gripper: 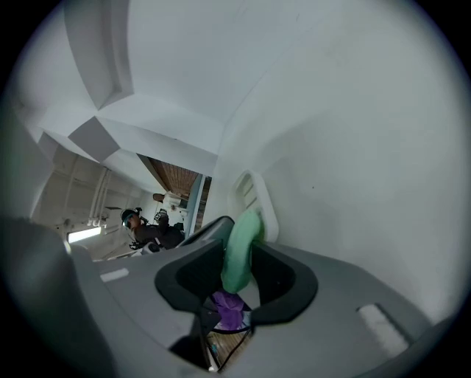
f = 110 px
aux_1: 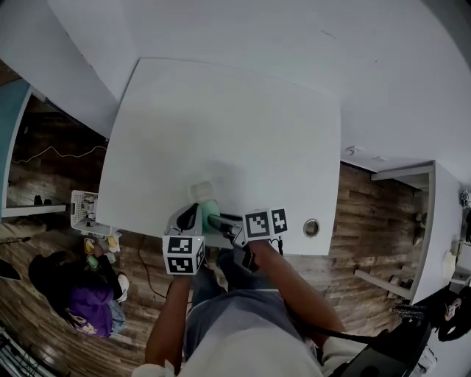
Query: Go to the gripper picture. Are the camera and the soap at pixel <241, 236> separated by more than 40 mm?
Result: Yep.
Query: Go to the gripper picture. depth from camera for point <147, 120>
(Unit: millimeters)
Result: 394 mm.
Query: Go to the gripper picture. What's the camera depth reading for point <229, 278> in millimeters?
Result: 89 mm.
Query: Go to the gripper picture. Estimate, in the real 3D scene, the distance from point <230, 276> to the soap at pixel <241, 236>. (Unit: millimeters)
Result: 42 mm.
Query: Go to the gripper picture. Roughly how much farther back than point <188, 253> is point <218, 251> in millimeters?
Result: 25 mm.
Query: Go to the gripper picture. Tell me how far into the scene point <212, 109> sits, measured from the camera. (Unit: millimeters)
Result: 488 mm.
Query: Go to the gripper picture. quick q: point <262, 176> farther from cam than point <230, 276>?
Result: Yep.
